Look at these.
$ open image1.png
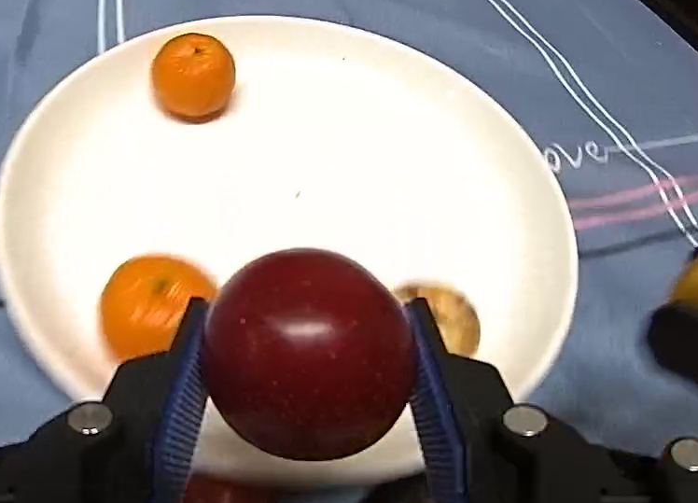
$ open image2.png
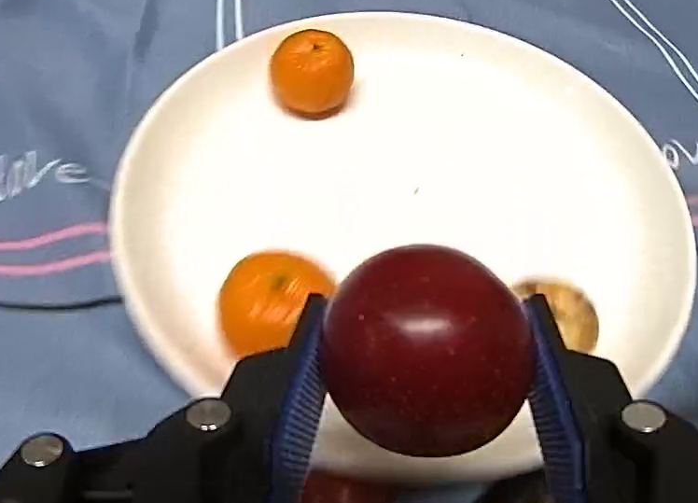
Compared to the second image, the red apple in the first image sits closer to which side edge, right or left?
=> Left
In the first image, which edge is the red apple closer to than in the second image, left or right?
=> Left
